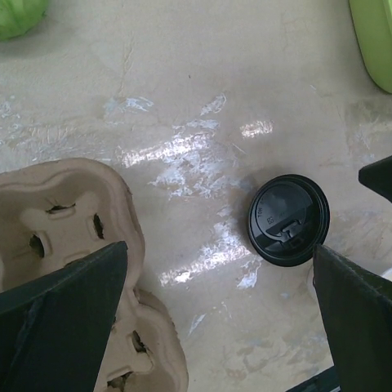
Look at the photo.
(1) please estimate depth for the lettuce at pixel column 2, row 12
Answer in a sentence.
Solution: The distance from the camera to the lettuce at pixel column 2, row 12 is 218 mm.
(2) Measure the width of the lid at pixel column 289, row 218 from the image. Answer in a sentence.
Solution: Measured across, the lid at pixel column 289, row 218 comes to 88 mm.
